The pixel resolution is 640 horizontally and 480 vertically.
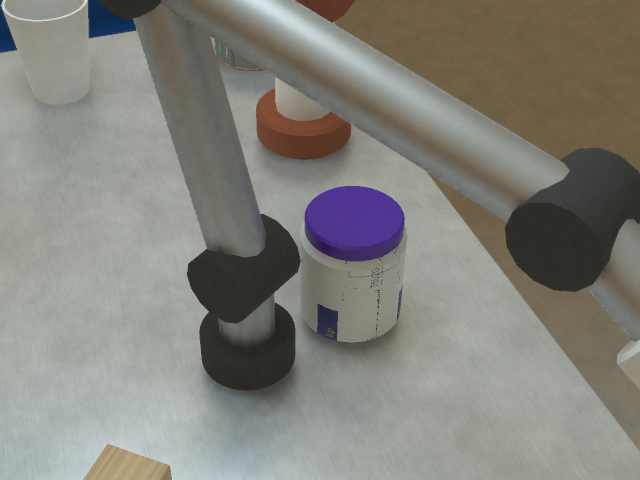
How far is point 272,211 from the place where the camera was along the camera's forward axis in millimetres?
895

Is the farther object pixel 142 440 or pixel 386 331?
pixel 386 331

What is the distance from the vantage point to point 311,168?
94.7 cm

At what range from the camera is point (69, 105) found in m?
1.02

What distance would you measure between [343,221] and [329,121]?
0.809 feet

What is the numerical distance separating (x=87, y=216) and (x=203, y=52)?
33.7 centimetres

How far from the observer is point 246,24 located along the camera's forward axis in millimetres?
542

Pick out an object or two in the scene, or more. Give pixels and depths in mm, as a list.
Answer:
- cup [52, 46]: 971 mm

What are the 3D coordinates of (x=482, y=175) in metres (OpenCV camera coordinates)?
(0.088, -0.035, 0.516)

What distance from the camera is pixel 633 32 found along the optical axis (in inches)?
111.68

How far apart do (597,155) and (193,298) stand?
39.6 cm

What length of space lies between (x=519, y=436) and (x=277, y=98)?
1.387 feet

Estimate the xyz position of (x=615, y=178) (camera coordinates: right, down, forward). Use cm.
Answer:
(15.8, -3.3, 51.1)

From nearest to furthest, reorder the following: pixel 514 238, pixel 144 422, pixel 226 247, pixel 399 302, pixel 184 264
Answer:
1. pixel 514 238
2. pixel 226 247
3. pixel 144 422
4. pixel 399 302
5. pixel 184 264

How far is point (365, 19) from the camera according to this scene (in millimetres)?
2871

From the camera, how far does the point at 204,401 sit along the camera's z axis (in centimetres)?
72.3

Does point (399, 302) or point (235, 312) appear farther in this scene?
point (399, 302)

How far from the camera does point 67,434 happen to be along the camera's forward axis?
69.8cm
